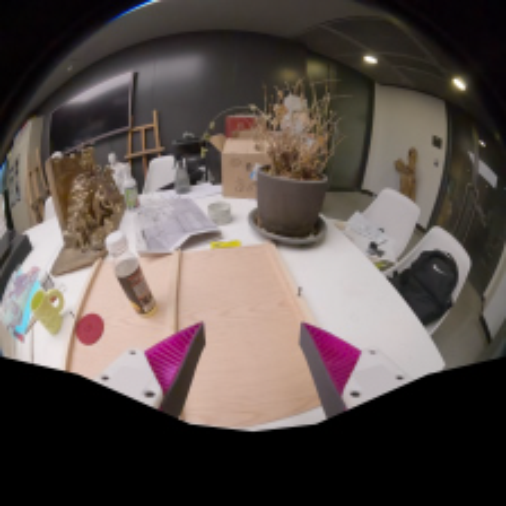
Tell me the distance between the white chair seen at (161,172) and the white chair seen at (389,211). 190.3 cm
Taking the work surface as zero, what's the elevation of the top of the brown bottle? 18.3 cm
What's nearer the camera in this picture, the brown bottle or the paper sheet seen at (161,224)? The brown bottle
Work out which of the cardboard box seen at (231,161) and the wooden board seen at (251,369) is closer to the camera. The wooden board
